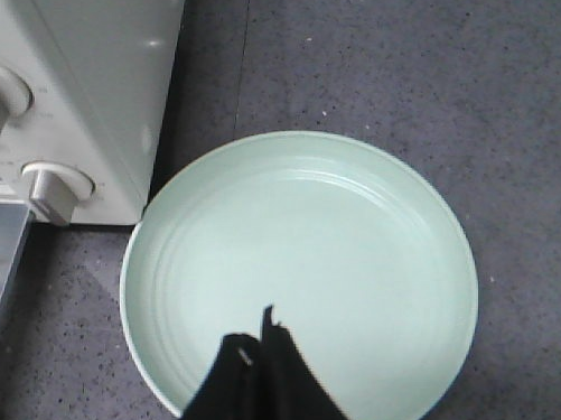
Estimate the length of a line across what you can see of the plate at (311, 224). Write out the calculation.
Actual size ≈ 19.4 cm
Edge pixels: (126, 256), (476, 306)
Apparent size = √((476 − 126)² + (306 − 256)²) = 354 px
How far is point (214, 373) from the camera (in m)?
0.094
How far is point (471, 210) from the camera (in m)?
0.347
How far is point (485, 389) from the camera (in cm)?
29.8
